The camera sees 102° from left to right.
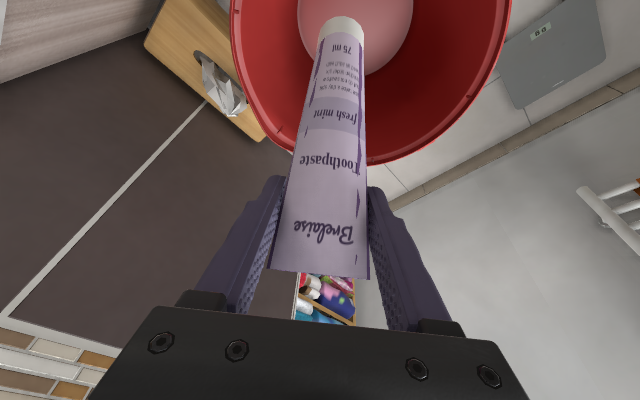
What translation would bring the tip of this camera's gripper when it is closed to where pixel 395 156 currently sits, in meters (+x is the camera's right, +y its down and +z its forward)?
(0.102, -0.056, 0.193)

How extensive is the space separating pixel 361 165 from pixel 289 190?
1.72 inches

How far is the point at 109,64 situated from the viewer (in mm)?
397

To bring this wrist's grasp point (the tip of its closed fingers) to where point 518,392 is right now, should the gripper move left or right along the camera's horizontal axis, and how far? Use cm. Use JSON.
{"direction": "right", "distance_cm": 3.6}

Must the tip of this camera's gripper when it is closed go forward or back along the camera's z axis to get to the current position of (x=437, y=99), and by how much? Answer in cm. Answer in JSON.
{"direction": "forward", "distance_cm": 18.1}

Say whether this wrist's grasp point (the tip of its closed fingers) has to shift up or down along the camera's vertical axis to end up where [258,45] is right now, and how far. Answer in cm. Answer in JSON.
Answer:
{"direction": "up", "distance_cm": 18.8}

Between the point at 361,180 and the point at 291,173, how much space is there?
3.9 cm

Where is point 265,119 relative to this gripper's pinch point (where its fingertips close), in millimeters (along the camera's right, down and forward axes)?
(-74, -100, 171)

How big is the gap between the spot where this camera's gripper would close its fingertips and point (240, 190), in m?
0.343

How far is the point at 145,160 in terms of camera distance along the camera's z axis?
36.6 cm

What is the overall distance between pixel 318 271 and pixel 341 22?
168mm

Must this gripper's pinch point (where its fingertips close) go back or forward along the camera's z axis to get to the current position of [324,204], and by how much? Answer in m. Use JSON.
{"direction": "back", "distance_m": 0.031}

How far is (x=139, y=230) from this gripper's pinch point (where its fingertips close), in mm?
271

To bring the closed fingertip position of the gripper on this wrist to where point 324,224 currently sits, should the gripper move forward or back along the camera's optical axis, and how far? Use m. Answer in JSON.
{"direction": "back", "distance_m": 0.034}

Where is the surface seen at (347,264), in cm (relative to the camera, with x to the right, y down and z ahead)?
(1.4, 3.2, 13.0)

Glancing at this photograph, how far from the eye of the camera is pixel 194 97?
0.503 metres

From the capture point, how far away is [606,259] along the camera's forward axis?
2.462ft

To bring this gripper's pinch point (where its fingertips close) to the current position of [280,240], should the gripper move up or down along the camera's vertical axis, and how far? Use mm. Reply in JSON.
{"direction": "down", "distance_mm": 25}

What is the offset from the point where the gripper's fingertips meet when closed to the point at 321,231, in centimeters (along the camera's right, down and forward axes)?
(-0.2, 2.1, -3.5)

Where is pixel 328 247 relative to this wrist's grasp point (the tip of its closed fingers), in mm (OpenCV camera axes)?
(1, 29, -37)
